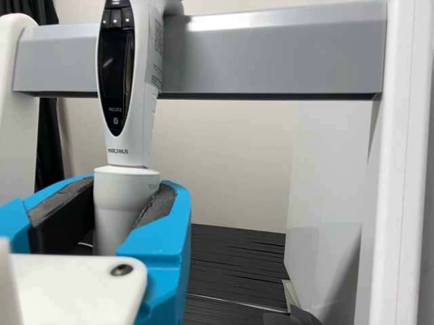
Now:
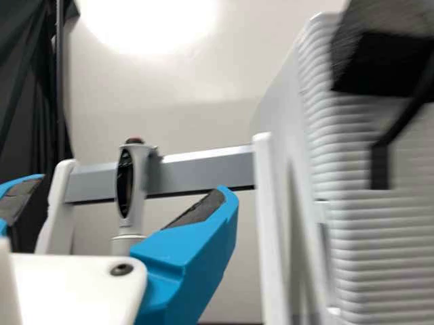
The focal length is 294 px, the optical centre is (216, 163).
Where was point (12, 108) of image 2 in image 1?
out of view
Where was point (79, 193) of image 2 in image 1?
[38, 77]
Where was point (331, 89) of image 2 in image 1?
out of view
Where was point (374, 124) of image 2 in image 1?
out of view
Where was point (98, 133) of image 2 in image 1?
out of view
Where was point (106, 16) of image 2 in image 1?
out of view
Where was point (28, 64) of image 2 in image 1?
out of view
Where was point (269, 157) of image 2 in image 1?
[425, 35]
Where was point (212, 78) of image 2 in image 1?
out of view
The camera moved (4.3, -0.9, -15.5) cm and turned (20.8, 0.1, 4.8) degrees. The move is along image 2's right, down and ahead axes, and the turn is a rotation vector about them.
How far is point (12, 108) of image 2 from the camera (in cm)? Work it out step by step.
Same point in image 1: out of view, so can't triangulate
Depth by eye ≈ 106.4 cm
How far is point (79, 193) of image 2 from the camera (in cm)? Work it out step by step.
Same point in image 1: (38, 77)
Lens distortion: small
With the camera's turn undone = (38, 77) rotated by (-20.8, -0.1, -4.8) degrees = (40, 201)
Parallax in x = 40 − 79 = -39 px
Pixels from centre = 40 − 216 = -176 px
Depth = (focal length × move right − pixels from centre × move ahead) ÷ parallax = (294 × 4.3 − (-176) × (-15.5)) ÷ (-39) = (1264.2 − 2728) ÷ (-39) = -1463.8 ÷ (-39) = 37.5 cm
